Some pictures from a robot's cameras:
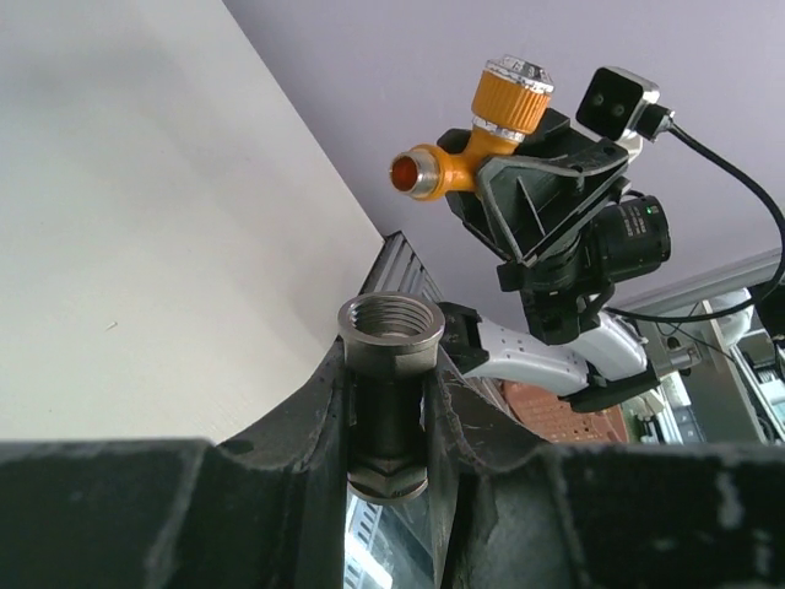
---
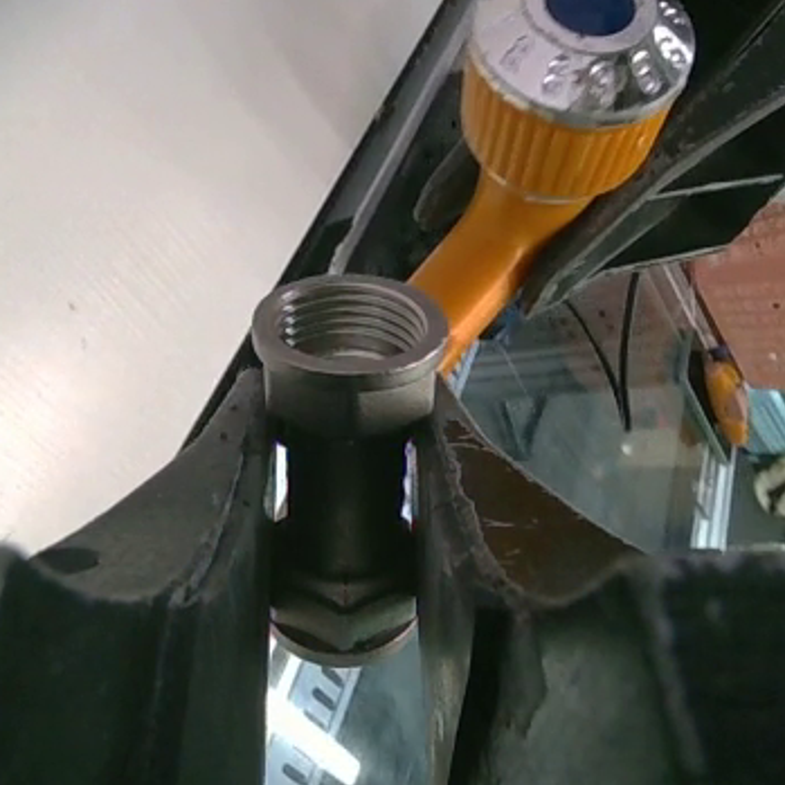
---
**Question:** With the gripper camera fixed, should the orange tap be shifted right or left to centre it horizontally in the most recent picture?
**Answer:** left

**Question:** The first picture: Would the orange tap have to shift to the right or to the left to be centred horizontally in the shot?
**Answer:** left

